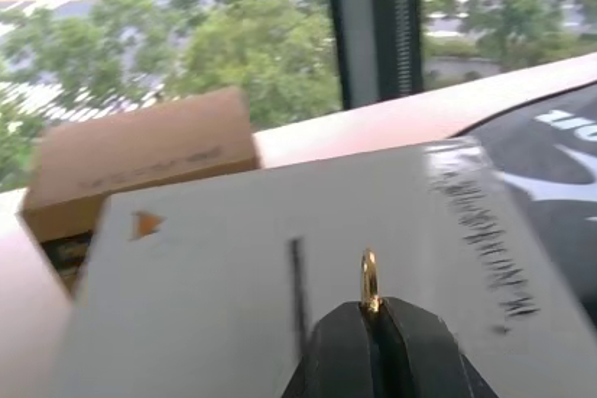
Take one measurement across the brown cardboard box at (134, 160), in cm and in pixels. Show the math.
True span ≈ 15.0 cm
Opposite edges: (30, 230), (240, 91)
Apparent span = sqrt((240 - 30)^2 + (230 - 91)^2) = 252 px
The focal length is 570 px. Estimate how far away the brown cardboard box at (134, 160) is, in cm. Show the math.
Depth = focal length * true span / apparent span = 570 * 15.0 / 252 = 33.9 cm
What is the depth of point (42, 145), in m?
0.353
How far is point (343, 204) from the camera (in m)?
0.165
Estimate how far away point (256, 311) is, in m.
0.139
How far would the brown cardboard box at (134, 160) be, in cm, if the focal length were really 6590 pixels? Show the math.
Depth = focal length * true span / apparent span = 6590 * 15.0 / 252 = 392.3 cm
